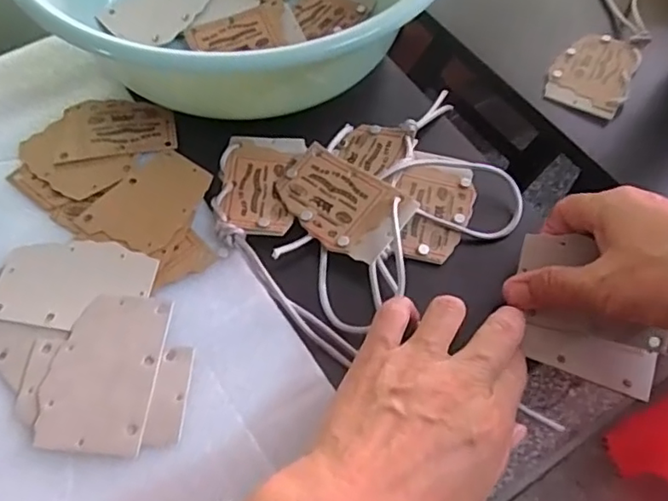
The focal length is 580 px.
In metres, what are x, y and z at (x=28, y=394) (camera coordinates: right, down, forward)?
(-0.158, 0.075, 0.301)

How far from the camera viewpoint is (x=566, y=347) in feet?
1.086

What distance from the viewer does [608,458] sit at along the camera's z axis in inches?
40.30

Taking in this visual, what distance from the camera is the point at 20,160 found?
0.384m

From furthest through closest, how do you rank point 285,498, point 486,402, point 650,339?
point 650,339, point 486,402, point 285,498

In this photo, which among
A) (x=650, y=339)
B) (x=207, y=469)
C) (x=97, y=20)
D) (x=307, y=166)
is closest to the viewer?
(x=207, y=469)

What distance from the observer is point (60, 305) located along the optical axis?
0.328m

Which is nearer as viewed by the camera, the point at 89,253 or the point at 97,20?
the point at 89,253

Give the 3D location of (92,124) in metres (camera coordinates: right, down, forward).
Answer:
(-0.165, -0.086, 0.398)

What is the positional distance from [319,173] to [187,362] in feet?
0.475

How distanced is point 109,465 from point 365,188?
0.210m

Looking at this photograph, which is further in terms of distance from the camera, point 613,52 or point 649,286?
point 613,52

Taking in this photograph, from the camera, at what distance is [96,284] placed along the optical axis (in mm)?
333

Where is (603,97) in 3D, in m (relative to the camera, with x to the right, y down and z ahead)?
(0.201, -0.114, 0.435)

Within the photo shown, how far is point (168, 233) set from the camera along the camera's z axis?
0.355m

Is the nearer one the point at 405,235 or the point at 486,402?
the point at 486,402

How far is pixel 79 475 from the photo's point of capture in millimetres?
286

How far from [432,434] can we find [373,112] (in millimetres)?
280

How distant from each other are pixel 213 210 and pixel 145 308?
0.243 feet

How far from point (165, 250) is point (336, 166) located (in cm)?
12.0

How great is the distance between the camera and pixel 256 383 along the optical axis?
1.025 feet

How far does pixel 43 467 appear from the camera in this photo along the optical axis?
28.7cm

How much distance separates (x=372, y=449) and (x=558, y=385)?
976 mm
